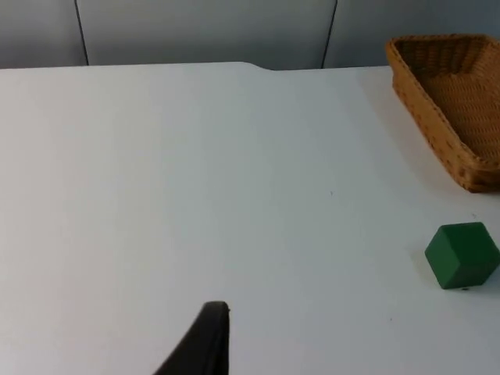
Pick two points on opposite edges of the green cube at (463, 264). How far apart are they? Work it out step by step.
Real size ≈ 6.8 cm
Edges: (459, 223), (466, 287)
Size in pixels = √((466 − 459)² + (287 − 223)²) = 64 px
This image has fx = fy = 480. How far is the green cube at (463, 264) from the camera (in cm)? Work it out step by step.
Distance = focal length × real size ÷ size in pixels = 480 × 6.8 ÷ 64 = 51.0 cm
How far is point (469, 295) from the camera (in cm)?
51.4
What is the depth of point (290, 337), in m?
0.466
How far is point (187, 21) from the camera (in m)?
0.767
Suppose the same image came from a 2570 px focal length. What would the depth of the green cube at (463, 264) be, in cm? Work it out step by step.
Distance = focal length × real size ÷ size in pixels = 2570 × 6.8 ÷ 64 = 273.1 cm
